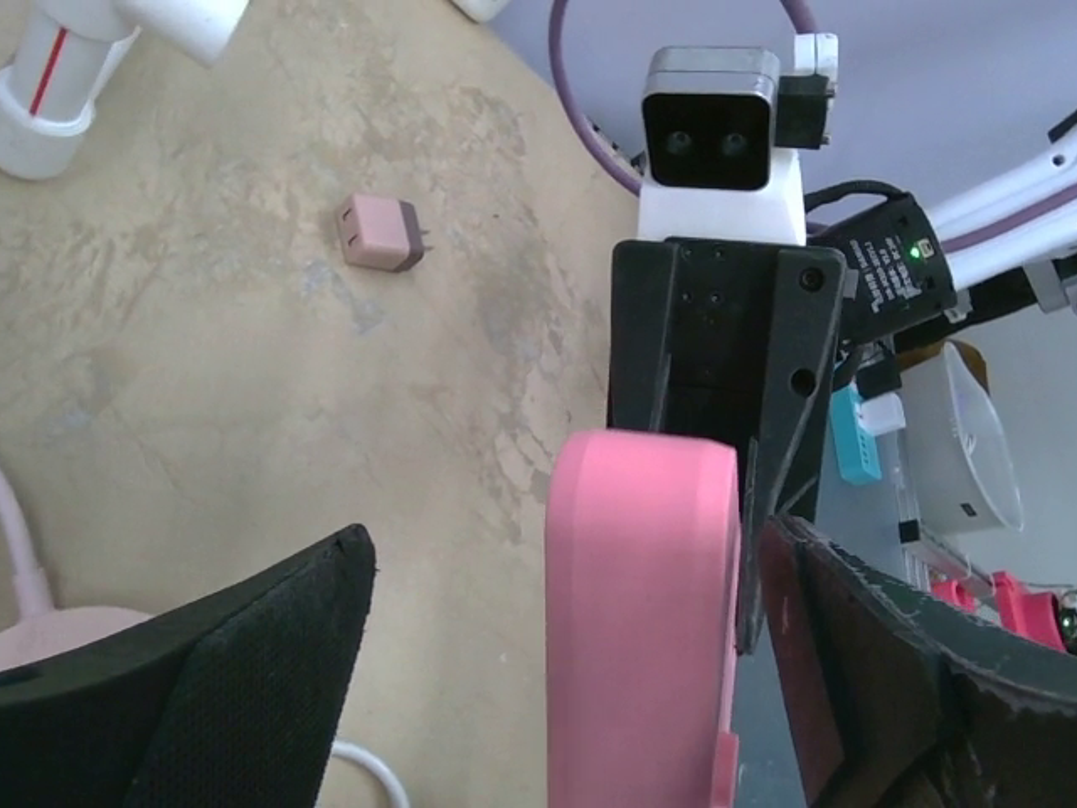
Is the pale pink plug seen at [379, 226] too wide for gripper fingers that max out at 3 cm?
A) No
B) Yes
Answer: B)
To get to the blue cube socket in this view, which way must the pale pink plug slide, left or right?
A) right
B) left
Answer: A)
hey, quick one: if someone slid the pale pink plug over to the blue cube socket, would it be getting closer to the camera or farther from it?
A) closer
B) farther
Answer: B)
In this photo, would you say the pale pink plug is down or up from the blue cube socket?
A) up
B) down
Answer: A)
